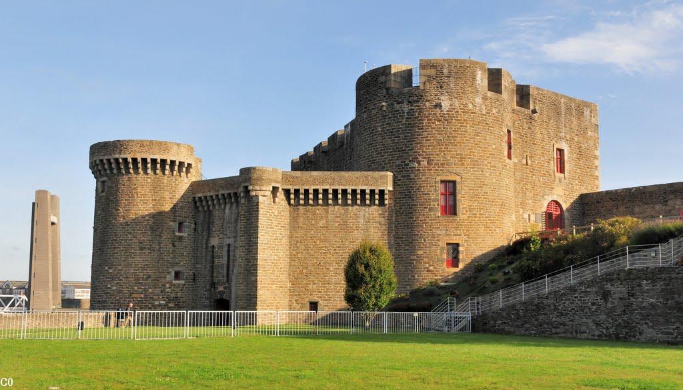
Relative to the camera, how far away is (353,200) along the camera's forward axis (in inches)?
1529

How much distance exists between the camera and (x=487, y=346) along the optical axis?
2278cm

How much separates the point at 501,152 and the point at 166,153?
17.8 metres

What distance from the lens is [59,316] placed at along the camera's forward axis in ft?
99.3

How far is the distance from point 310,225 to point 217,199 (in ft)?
17.5

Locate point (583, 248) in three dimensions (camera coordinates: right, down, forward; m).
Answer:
(10.68, 2.34, 33.47)

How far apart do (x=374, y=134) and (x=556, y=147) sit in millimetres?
11776

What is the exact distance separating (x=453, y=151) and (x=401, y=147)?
271cm

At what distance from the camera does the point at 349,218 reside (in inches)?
1526

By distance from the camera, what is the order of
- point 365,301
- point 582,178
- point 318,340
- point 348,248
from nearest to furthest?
1. point 318,340
2. point 365,301
3. point 348,248
4. point 582,178

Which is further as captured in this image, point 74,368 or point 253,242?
point 253,242

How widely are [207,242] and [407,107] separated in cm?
1282

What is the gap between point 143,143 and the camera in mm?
40406

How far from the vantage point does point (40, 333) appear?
27922mm

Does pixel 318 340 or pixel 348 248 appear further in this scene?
pixel 348 248

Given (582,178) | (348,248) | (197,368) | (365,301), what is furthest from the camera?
(582,178)

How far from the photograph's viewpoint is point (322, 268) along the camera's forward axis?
3834 centimetres

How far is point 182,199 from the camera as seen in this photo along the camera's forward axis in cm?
4119

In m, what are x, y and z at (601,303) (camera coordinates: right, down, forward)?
(9.42, 3.93, 27.47)

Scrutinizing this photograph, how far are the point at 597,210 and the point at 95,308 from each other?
28670 mm

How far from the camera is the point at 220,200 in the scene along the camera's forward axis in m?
40.0

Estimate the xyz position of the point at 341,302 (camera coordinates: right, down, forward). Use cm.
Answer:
(2, 540, 3800)

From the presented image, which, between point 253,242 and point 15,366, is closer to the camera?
point 15,366
